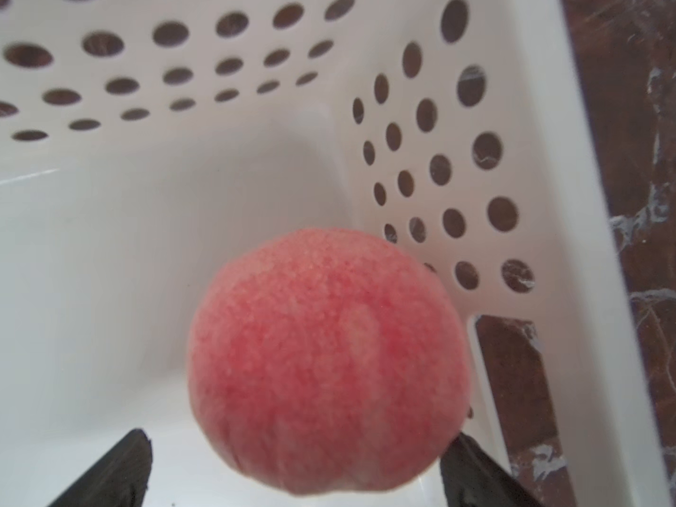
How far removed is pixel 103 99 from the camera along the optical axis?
8.0 centimetres

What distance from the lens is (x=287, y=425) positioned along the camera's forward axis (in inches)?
2.67

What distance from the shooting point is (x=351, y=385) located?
0.070 meters

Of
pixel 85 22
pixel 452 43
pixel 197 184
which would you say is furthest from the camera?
pixel 197 184

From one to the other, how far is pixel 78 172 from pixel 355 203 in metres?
0.102

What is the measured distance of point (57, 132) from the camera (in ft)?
0.273

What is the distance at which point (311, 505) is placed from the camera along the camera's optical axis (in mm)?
129

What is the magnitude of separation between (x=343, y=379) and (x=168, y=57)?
0.085m

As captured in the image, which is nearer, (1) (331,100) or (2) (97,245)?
(2) (97,245)

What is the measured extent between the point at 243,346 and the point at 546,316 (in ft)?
0.239

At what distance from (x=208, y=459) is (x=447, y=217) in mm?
117

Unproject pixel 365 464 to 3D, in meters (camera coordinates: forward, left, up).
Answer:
(0.070, -0.005, -0.043)

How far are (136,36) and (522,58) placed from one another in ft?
0.275

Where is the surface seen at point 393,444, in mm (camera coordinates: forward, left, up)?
(71, -11, -39)

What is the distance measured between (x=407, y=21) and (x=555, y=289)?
0.073 metres

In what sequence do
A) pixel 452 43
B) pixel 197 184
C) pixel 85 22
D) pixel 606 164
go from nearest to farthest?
1. pixel 85 22
2. pixel 452 43
3. pixel 197 184
4. pixel 606 164

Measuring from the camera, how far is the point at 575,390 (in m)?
0.084

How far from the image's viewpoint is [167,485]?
109 millimetres

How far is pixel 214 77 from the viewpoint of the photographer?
3.59 inches

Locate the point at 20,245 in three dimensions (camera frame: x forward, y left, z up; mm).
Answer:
(93, 107, 3)

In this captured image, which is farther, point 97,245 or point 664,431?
point 664,431

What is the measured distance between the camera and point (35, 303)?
3.72 inches

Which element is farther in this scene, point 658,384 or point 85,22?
point 658,384
